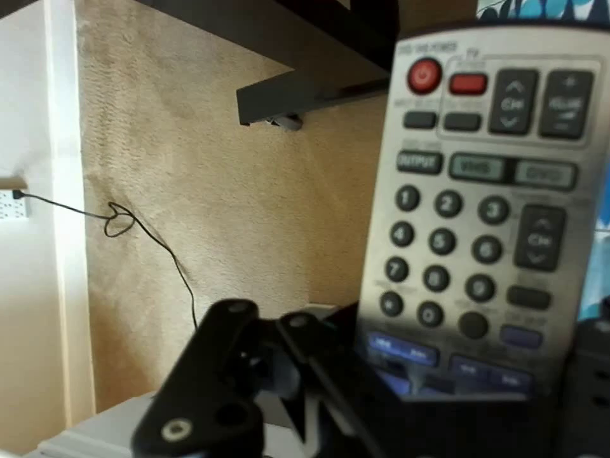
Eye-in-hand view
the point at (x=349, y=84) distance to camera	32.5in
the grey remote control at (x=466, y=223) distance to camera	4.0in
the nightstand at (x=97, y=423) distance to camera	20.6in
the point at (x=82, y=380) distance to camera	59.3in
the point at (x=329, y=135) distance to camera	40.5in
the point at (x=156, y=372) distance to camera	53.6in
